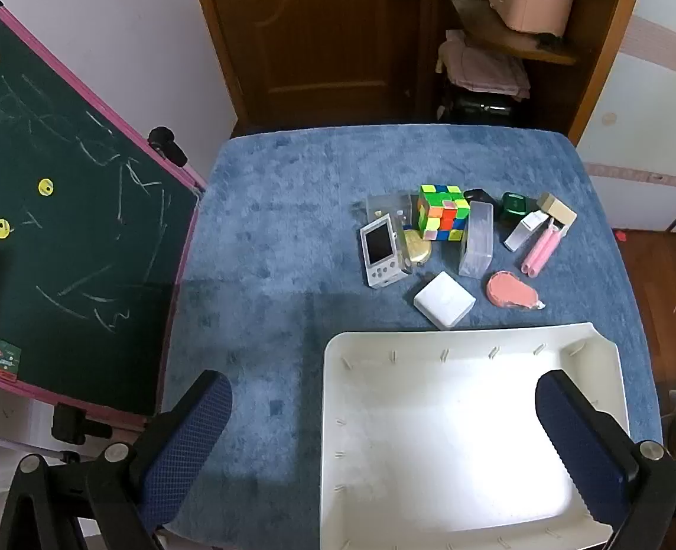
Determine whether the spot at pixel [603, 171] is positioned at a distance of less than 0.4 metres from the camera.
no
Distance from camera: which is greater, the spot at pixel [512, 442] or the spot at pixel [581, 423]?
It would be the spot at pixel [512, 442].
Report the depth value at the spot at pixel [188, 17].
It's roughly 1.005 metres from the lens.
The spot at pixel [283, 12] is how far from the camera?
Roughly 1.131 metres.
Depth to the spot at pixel [380, 394], please.
Roughly 0.404 metres from the viewpoint.
